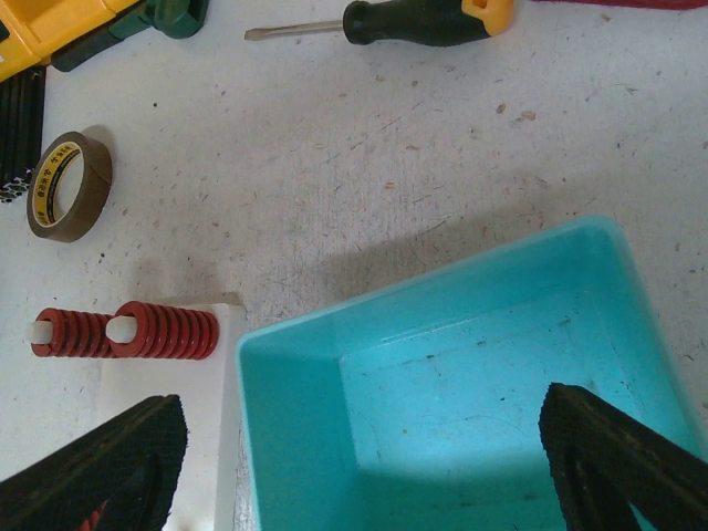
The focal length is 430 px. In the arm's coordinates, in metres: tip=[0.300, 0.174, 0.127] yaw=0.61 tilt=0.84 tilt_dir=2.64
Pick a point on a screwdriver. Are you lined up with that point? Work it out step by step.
Screwdriver: at (426, 20)
Spot straight below the gripper: (472, 396)
Error right in the picture: about -0.003 m
Error up in the picture: about 0.189 m
Picture right, in the arm's axes = (cos(yaw), sin(yaw)) = (cos(0.61), sin(0.61)) = (0.820, 0.573)
Picture up, in the arm's axes = (-sin(yaw), cos(yaw)) = (-0.573, 0.820)
Move = error right * picture right + error up * picture up = -0.003 * (0.820, 0.573) + 0.189 * (-0.573, 0.820) = (-0.111, 0.153) m
Target = tip + move = (0.300, 0.174) + (-0.111, 0.153) = (0.189, 0.327) m
Distance to move = sqrt((-0.111)^2 + 0.153^2) = 0.189 m
Lined up (within 0.02 m)? 0.189 >= 0.02, so no
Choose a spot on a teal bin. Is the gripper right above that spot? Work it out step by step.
Teal bin: at (300, 366)
Spot straight below the gripper: (472, 396)
Error right in the picture: about -0.071 m
Error up in the picture: about 0.013 m
Picture right, in the arm's axes = (cos(yaw), sin(yaw)) = (cos(0.61), sin(0.61)) = (0.820, 0.573)
Picture up, in the arm's axes = (-sin(yaw), cos(yaw)) = (-0.573, 0.820)
Move = error right * picture right + error up * picture up = -0.071 * (0.820, 0.573) + 0.013 * (-0.573, 0.820) = (-0.066, -0.030) m
Target = tip + move = (0.300, 0.174) + (-0.066, -0.030) = (0.234, 0.144) m
Distance to move = sqrt((-0.066)^2 + (-0.030)^2) = 0.072 m
Lined up (within 0.02 m)? 0.072 >= 0.02, so no
